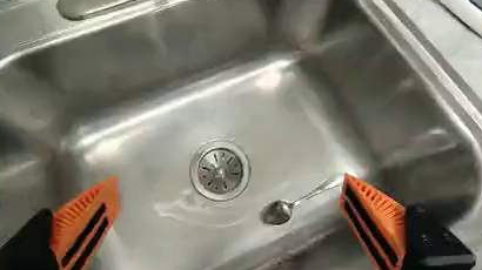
(1) Is the round metal drain less wide than 20 cm?
A) Yes
B) No
Solution: A
(2) Tell me the move, in the camera's own directions (left/right, up/down, forward/back), that brings the round metal drain near column 220, row 169 to where the small spoon near column 278, row 211 is.
A) right 10 cm, up 7 cm and back 3 cm
B) right 10 cm, down 7 cm and back 3 cm
C) left 10 cm, down 7 cm and back 3 cm
D) left 10 cm, up 7 cm and back 3 cm
Solution: B
